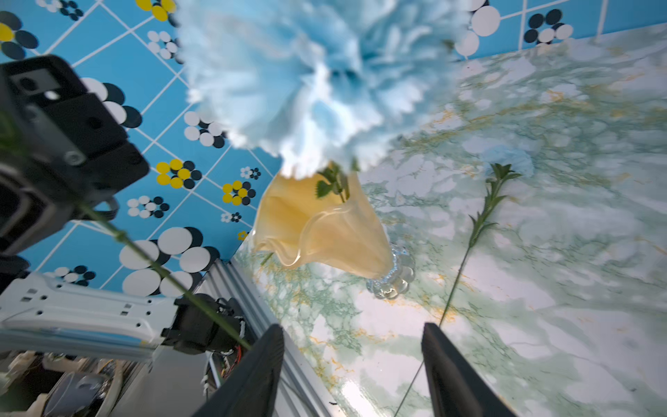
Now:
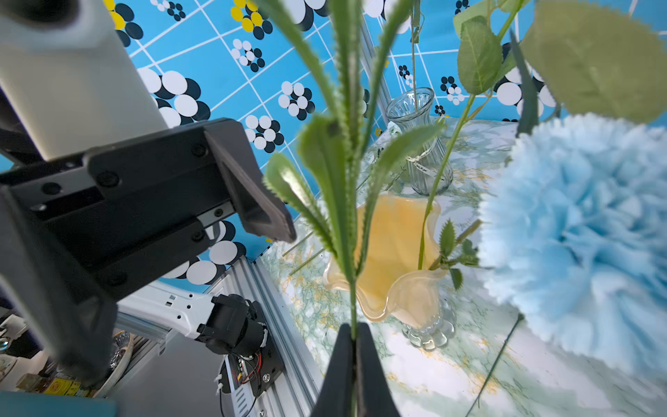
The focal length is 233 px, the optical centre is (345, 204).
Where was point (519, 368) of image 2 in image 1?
[473, 291]
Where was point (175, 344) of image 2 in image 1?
[161, 359]
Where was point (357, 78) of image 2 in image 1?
moved
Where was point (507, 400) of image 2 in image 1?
[465, 324]
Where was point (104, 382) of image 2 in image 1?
[93, 412]
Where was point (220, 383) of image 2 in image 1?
[206, 383]
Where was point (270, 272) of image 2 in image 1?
[243, 268]
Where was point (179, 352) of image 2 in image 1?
[167, 367]
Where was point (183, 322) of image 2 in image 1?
[143, 329]
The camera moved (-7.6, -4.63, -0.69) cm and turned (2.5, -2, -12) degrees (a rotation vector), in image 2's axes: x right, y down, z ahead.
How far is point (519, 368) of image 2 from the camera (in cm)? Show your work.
Match in image 1: (473, 291)
Lens distortion: small, but non-square pixels can throw off triangulation
Depth by eye ≈ 31.1 cm
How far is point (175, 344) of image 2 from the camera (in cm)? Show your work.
Match in image 1: (161, 359)
Lens distortion: small, but non-square pixels can throw off triangulation
Depth by eye ≈ 61.5 cm
